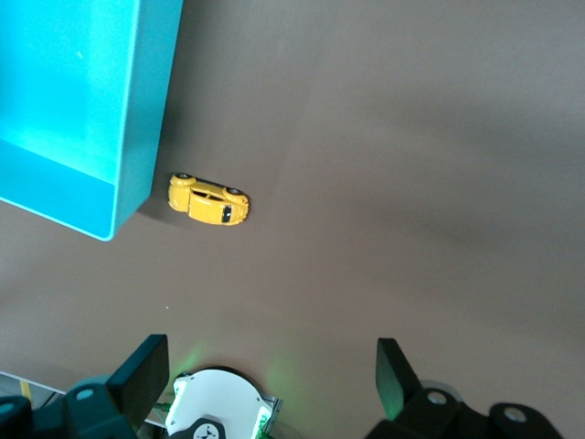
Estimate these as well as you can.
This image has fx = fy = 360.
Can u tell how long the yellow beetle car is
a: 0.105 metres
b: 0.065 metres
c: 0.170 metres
a
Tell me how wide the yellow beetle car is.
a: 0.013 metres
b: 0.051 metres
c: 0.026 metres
b
